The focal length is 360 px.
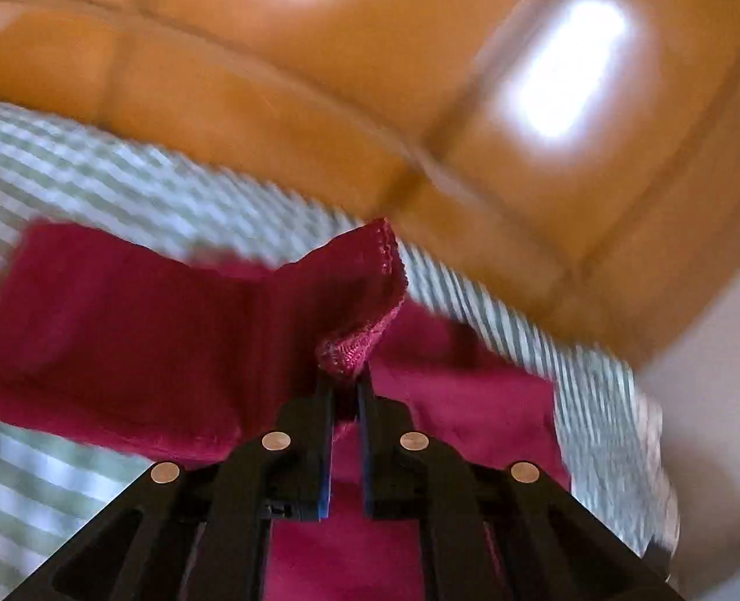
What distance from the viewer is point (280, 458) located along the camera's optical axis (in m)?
0.071

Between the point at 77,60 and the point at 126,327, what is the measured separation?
1.161ft

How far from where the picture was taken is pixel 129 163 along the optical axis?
26.4 centimetres

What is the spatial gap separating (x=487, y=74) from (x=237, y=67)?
28.0cm

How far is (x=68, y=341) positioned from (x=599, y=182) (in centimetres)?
64.4

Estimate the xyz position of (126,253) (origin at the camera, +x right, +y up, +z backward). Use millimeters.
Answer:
(-167, 31, -203)

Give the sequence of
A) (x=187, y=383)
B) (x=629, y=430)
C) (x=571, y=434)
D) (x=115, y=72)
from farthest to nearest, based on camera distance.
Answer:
(x=629, y=430) > (x=571, y=434) > (x=115, y=72) > (x=187, y=383)

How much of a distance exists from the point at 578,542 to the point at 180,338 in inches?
8.56

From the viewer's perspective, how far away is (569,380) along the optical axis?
549 millimetres

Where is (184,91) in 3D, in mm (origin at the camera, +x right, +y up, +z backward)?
(-202, 230, -305)

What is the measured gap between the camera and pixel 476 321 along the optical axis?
46.4cm

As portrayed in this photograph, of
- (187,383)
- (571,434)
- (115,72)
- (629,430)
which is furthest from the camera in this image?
(629,430)

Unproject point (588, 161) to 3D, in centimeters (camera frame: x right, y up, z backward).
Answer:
(32.5, 19.8, -42.5)

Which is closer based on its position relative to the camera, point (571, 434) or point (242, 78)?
point (242, 78)

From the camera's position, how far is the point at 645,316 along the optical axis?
0.736 m

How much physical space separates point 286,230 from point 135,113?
23.8cm

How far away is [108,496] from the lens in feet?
0.405

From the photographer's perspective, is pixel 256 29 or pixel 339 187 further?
pixel 339 187

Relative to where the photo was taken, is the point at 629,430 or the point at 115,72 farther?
the point at 629,430

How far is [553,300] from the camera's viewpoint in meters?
0.637

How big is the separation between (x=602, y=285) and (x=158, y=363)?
2.468ft

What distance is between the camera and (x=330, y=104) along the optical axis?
13.81 inches

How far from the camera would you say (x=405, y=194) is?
1.458 ft
